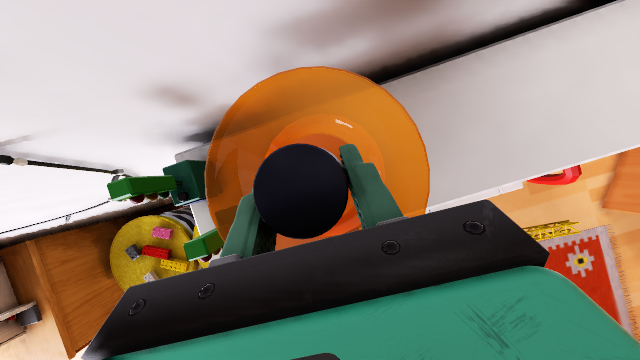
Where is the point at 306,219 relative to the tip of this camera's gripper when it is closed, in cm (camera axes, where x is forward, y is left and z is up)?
(-5.8, -0.2, -2.4)

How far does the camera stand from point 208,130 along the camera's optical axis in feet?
0.949

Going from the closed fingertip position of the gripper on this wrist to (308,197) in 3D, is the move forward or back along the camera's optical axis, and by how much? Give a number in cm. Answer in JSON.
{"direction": "back", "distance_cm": 5.8}

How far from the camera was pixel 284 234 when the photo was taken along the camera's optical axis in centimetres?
9.6

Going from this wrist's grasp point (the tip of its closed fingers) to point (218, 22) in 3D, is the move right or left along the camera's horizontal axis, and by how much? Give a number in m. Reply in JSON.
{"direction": "left", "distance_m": 0.047}

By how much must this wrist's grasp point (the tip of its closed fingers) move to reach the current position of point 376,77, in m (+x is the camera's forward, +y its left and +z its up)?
(0.141, -0.079, 0.123)

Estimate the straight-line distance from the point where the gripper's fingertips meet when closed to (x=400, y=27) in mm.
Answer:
144

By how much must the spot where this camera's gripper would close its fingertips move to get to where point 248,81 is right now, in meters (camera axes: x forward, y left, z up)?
(0.046, 0.054, 0.077)

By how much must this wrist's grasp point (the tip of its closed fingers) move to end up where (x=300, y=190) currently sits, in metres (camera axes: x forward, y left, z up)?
(-0.058, 0.001, -0.012)

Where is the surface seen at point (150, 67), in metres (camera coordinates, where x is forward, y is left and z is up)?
(0.142, 0.104, 0.069)

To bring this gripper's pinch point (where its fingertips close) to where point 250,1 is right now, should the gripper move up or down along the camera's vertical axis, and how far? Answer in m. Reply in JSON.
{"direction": "up", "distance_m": 0.083}

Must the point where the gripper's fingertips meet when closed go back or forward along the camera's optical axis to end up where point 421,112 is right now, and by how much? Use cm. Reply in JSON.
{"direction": "forward", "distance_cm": 11.2}

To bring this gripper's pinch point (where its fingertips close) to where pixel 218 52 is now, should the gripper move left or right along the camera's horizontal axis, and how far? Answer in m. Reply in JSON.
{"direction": "left", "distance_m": 0.058}

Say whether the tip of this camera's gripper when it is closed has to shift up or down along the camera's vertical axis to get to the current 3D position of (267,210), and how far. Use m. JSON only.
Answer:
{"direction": "down", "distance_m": 0.020}

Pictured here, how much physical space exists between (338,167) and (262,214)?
37 mm

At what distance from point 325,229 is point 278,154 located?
3.6 cm

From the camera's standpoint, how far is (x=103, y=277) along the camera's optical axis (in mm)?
865

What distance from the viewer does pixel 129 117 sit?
0.636ft

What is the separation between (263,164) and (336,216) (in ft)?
0.121

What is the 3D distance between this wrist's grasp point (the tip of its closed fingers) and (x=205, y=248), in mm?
99
